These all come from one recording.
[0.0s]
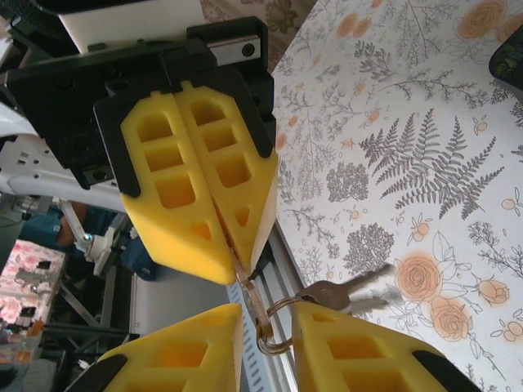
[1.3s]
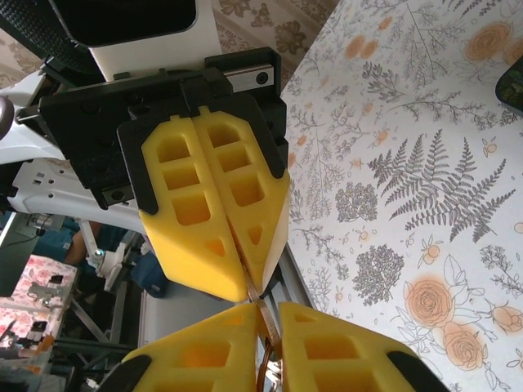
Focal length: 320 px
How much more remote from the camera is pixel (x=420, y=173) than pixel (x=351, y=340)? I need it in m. 0.249
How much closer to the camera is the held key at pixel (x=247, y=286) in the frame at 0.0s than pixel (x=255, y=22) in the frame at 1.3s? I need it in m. 0.546
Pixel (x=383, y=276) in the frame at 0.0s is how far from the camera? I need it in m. 0.302
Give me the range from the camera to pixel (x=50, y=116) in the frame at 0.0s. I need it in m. 0.117
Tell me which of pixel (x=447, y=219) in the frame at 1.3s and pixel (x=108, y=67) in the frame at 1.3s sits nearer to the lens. pixel (x=108, y=67) in the frame at 1.3s
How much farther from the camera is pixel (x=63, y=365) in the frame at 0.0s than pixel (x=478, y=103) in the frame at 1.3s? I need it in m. 2.692
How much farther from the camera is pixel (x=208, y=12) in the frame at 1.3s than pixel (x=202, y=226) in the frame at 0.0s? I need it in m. 0.030
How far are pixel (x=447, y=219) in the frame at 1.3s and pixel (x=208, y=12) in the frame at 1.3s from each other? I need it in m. 0.257
